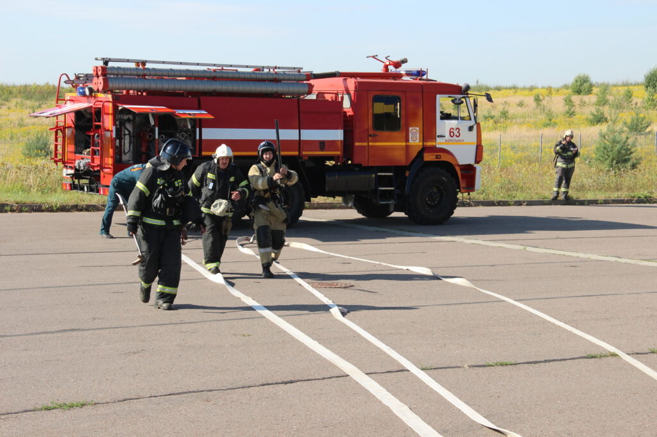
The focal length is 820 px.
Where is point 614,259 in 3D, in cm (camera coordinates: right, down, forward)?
(416, 60, 1188)

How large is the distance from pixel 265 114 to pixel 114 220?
3839mm

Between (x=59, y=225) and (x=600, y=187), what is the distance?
16.9 metres

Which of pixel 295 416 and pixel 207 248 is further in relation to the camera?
pixel 207 248

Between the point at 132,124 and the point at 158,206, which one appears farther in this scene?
the point at 132,124

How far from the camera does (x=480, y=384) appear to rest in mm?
5715

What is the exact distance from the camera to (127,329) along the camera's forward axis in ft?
23.5

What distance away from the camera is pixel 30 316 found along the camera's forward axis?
299 inches

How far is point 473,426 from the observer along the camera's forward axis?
15.9 feet

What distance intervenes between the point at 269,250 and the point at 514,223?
827 centimetres

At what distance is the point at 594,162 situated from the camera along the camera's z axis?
29.5 metres

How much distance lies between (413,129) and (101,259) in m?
7.25

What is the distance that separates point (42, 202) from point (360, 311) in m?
11.4

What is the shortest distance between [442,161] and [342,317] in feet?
31.3

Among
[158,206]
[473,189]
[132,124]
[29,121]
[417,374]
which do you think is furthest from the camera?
[29,121]

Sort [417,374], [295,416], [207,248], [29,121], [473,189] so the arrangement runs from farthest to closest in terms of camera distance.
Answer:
[29,121] > [473,189] > [207,248] > [417,374] > [295,416]

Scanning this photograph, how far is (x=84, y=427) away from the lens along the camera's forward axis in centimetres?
475

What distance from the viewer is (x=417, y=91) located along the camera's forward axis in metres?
16.2

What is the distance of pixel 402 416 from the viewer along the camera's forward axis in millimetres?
5008

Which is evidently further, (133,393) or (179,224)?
(179,224)

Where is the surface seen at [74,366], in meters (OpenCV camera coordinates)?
(-1.85, 1.09, 5.98)

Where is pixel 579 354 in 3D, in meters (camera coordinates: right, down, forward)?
(2.00, 1.09, 6.52)

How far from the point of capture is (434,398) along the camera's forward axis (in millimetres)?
5375
